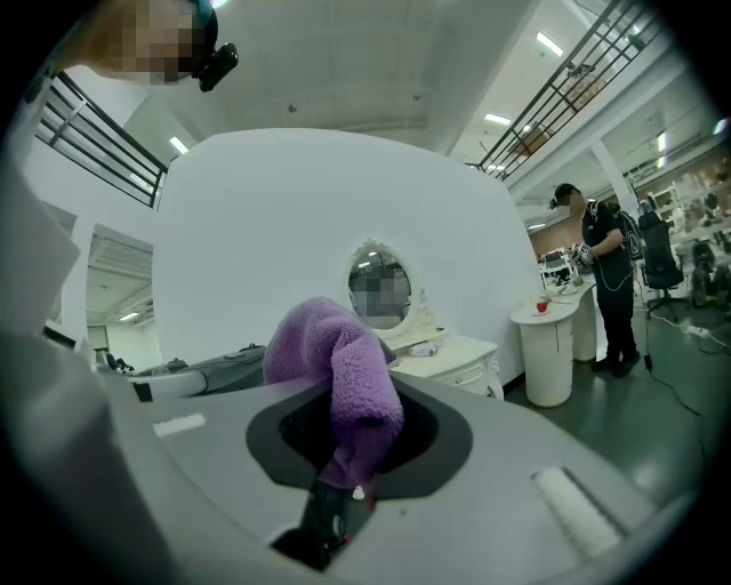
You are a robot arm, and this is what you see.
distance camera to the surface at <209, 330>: 1.07 m
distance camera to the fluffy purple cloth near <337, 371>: 0.08 m
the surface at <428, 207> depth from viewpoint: 1.34 m
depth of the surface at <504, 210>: 1.42 m
